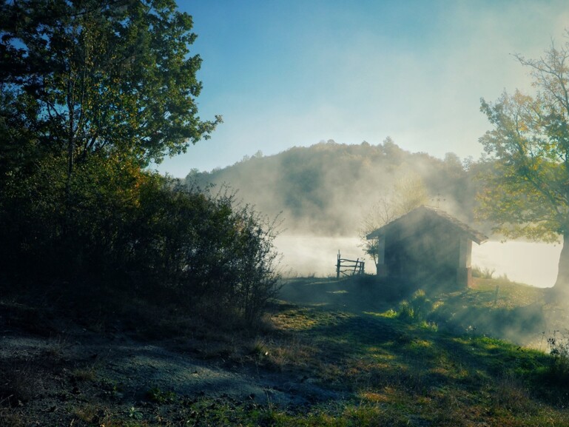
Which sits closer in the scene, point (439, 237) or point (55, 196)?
point (55, 196)

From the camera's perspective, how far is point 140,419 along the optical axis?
514 cm

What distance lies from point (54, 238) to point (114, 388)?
20.4 feet

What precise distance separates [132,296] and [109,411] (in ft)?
18.9

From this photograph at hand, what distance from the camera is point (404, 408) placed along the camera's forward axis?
6.39 metres

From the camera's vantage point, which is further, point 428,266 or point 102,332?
point 428,266

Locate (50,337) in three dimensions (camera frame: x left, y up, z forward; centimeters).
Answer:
(400, -213, 741)

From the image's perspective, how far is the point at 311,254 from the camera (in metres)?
54.3

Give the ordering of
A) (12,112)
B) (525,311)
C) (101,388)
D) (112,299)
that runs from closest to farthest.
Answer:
(101,388) → (112,299) → (12,112) → (525,311)

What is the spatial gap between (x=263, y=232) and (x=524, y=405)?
24.1 ft

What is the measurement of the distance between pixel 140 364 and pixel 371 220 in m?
43.2

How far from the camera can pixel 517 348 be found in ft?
44.1

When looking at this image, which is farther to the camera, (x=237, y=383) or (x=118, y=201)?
(x=118, y=201)

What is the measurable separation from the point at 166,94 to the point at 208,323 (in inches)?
561

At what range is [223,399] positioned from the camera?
6.12 meters

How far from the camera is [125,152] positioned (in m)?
17.9

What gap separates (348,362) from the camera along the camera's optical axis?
9109mm

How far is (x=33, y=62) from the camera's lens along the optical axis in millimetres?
15764

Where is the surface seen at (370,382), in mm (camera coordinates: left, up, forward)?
(-1639, -3207, 7686)

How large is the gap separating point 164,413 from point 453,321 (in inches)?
710

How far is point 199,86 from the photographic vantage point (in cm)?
2337

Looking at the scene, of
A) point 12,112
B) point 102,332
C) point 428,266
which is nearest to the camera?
point 102,332

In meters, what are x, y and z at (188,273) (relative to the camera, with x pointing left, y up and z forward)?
(2.54, -1.60, 11.19)
